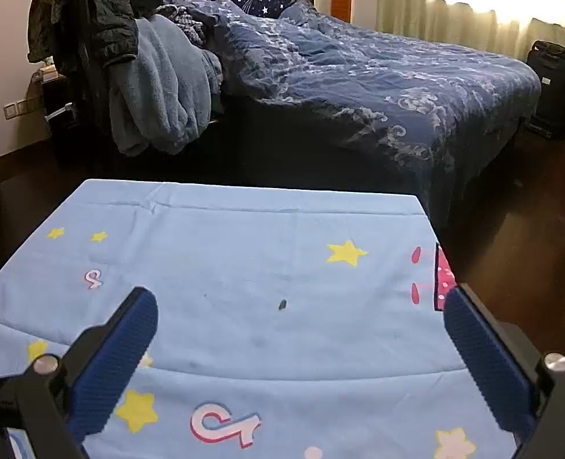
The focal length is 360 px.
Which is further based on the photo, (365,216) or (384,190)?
(384,190)

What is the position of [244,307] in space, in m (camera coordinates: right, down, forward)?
(-0.039, 0.081, 0.358)

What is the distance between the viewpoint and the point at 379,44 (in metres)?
1.735

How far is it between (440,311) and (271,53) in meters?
0.882

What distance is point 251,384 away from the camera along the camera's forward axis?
286 millimetres

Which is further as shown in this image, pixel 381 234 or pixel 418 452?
pixel 381 234

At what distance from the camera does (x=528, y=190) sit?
59.91 inches

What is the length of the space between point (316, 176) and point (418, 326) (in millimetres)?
598

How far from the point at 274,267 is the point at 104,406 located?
1.100 ft

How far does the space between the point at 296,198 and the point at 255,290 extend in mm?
194

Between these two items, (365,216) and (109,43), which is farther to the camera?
(109,43)

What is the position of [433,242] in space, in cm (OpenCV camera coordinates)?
(19.8, 2.1, 44.0)

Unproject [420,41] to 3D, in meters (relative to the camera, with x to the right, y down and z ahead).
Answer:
(0.914, -1.239, 1.995)

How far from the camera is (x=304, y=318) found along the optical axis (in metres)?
0.347

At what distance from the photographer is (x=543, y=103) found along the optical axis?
204.8 cm

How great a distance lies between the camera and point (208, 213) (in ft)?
1.626

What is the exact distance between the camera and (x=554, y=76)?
6.254ft

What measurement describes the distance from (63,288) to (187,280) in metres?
0.157

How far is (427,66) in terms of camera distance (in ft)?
3.582

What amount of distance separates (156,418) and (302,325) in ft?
0.543

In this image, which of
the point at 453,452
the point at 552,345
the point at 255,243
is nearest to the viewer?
the point at 453,452

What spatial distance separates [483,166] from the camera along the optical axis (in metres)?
1.274

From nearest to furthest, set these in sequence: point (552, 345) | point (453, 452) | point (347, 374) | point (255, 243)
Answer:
point (453, 452) → point (347, 374) → point (255, 243) → point (552, 345)
